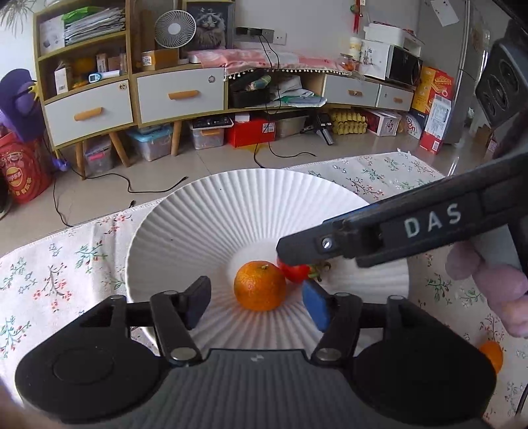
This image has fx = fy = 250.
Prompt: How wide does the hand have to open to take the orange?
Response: 3.5 centimeters

